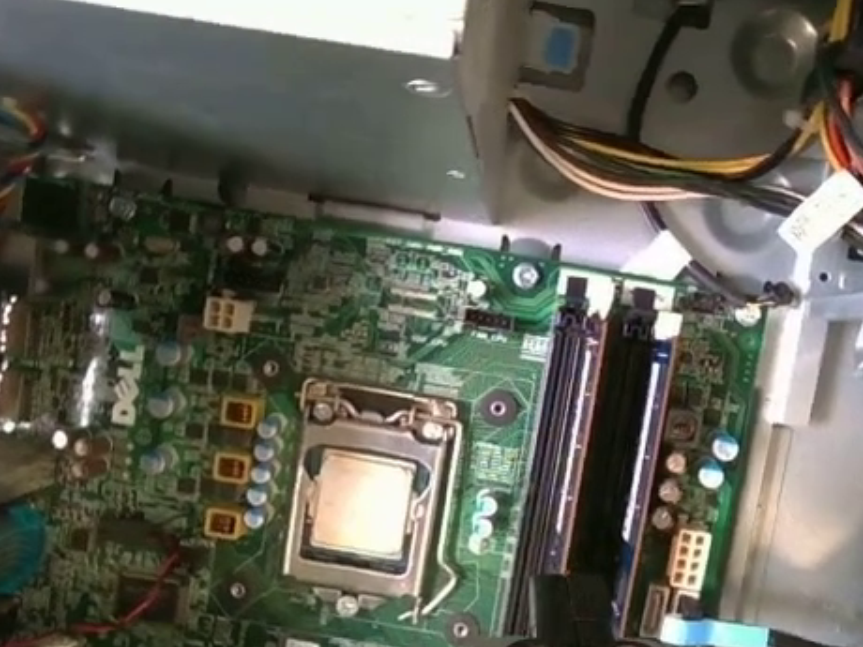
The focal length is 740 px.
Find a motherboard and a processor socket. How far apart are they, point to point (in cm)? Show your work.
Motherboard: at (325, 434), depth ~ 23.7 cm
Processor socket: at (379, 451), depth ~ 23.7 cm
Offset in the image plane ~ 1.8 cm
Depth offset = 23.7 - 23.7 = 0.0 cm
Total distance = sqrt(offset in the image plane**2 + depth offset**2) = sqrt(1.8**2 + 0.0**2) = 1.8 cm
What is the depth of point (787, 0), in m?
0.241
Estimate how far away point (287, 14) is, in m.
0.095
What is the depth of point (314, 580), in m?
0.241
